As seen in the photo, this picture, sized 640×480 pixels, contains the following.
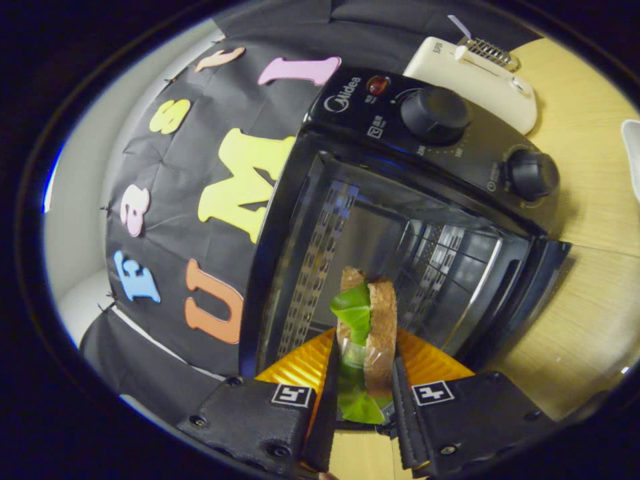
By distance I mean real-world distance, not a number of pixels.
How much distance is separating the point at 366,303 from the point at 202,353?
87.1 centimetres

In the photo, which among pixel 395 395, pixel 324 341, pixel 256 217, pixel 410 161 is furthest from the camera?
pixel 256 217

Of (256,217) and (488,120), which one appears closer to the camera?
(488,120)

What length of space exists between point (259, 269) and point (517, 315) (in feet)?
0.56

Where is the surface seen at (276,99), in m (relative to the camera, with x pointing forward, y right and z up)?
(0.553, -0.168, 0.519)

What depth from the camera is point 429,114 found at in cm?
7.0

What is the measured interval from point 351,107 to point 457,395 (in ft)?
0.50

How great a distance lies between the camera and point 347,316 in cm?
10.7

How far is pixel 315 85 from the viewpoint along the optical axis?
525 mm

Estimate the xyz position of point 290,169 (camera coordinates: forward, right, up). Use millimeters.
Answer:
(105, -16, 41)

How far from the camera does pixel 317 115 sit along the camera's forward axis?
9.0cm

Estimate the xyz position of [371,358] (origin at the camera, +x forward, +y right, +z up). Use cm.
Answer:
(9.2, 2.4, -6.9)

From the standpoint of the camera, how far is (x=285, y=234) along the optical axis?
0.372ft

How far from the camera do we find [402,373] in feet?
0.25

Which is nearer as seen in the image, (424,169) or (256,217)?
(424,169)

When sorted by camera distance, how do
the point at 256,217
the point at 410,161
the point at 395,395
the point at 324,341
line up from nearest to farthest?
the point at 395,395 → the point at 410,161 → the point at 324,341 → the point at 256,217

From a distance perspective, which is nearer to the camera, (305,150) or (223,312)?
(305,150)

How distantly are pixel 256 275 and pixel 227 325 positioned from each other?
0.68 m

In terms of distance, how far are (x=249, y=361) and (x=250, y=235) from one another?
540 mm

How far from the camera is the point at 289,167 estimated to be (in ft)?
0.34

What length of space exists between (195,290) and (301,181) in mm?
759

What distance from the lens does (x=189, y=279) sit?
0.67 metres

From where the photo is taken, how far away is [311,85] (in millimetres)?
525
